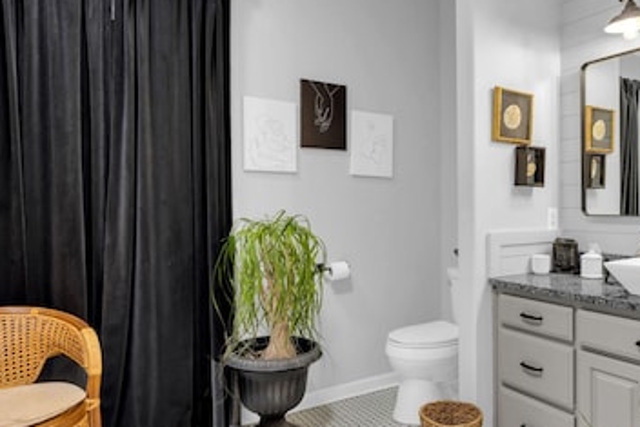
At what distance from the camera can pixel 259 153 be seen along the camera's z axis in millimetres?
2730

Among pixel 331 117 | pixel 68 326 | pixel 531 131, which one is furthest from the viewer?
pixel 331 117

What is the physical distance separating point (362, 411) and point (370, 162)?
148 cm

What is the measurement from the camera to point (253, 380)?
231 centimetres

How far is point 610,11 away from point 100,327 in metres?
2.87

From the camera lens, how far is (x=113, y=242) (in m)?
2.30

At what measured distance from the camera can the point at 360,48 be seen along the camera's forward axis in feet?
10.0

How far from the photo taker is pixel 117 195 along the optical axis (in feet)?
7.57

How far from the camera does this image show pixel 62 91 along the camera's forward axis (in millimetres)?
2178

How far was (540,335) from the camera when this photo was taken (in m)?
2.08

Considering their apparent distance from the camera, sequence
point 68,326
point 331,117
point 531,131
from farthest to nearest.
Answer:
1. point 331,117
2. point 531,131
3. point 68,326

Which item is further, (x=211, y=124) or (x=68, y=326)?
(x=211, y=124)

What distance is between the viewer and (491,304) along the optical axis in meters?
2.31

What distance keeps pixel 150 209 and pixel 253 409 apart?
41.5 inches

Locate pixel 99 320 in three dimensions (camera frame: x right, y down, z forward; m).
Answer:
(-1.00, 0.49, 2.31)

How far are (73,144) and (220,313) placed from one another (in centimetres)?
105

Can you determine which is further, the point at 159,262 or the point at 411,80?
the point at 411,80

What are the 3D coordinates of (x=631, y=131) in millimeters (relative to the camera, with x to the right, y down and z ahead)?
(1498, -394, 2258)

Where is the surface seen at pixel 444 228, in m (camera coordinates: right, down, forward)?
(0.89, 0.10, 3.41)

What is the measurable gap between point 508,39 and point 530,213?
2.91 ft

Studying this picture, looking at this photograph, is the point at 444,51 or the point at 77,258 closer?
the point at 77,258

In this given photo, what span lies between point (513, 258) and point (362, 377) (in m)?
1.29

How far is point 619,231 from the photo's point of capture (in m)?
2.31
